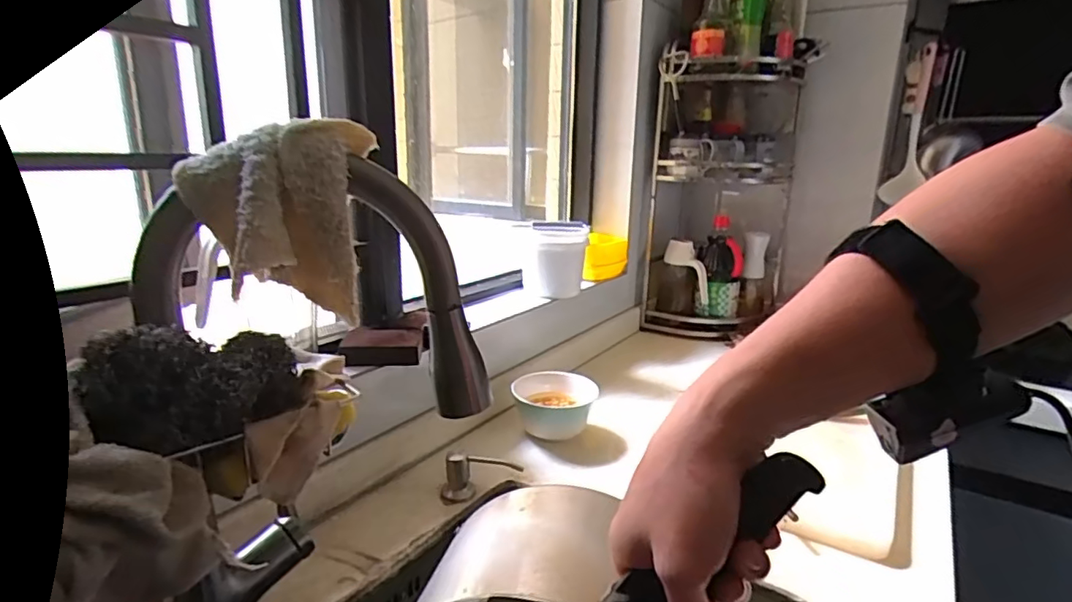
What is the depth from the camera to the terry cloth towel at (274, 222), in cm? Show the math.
Edge pixels: (350, 119), (350, 325)
Physical size parallel to the image plane ≈ 13.0 cm
Size in the image = 325 − 119 = 206 px
Focal length ≈ 570 px
Distance = focal length × physical size / size in the image = 570 × 13.0 / 206 = 36.0 cm
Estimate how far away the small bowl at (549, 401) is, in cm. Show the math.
Edge pixels: (511, 391), (599, 391)
Physical size parallel to the image plane ≈ 13.3 cm
Size in the image = 599 − 511 = 88 px
Distance = focal length × physical size / size in the image = 570 × 13.3 / 88 = 86.1 cm
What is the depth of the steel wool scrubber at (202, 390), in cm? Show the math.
Edge pixels: (73, 392), (303, 392)
Physical size parallel to the image plane ≈ 12.9 cm
Size in the image = 303 − 73 = 230 px
Distance = focal length × physical size / size in the image = 570 × 12.9 / 230 = 32.0 cm
